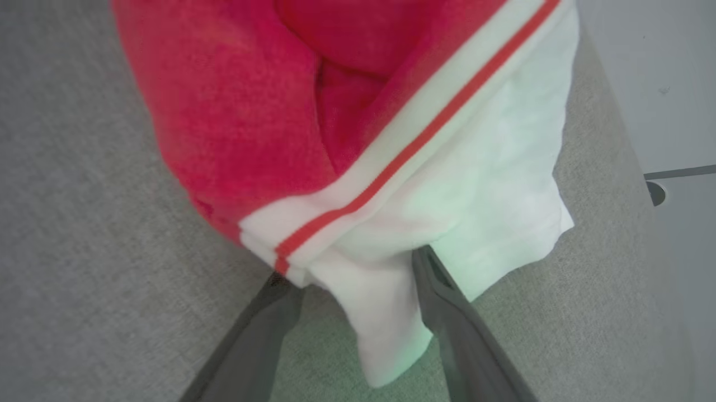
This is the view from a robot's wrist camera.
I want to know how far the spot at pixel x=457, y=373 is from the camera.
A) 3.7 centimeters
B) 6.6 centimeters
B) 6.6 centimeters
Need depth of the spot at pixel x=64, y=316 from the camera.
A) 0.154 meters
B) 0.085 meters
B) 0.085 meters
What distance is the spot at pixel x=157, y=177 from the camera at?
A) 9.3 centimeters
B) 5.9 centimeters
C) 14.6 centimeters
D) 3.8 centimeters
A) 9.3 centimeters
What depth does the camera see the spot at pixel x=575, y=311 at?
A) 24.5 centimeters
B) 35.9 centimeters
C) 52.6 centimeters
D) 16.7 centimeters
D) 16.7 centimeters
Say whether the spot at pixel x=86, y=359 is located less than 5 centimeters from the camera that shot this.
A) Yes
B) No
B) No
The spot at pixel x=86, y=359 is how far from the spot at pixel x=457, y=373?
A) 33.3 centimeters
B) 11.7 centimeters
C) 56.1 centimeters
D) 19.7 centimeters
B) 11.7 centimeters
